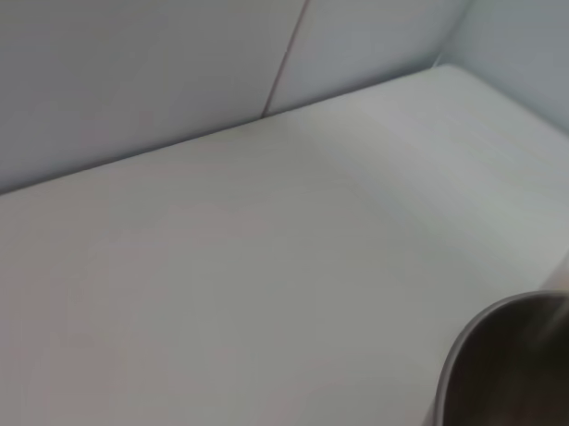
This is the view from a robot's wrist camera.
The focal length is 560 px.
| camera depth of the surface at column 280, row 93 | 53 cm |
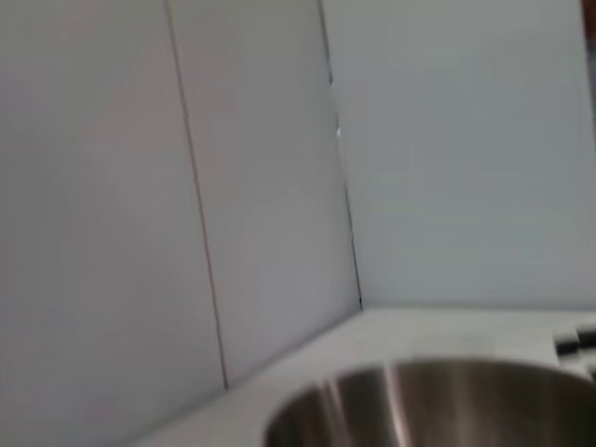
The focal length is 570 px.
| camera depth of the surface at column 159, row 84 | 66 cm |
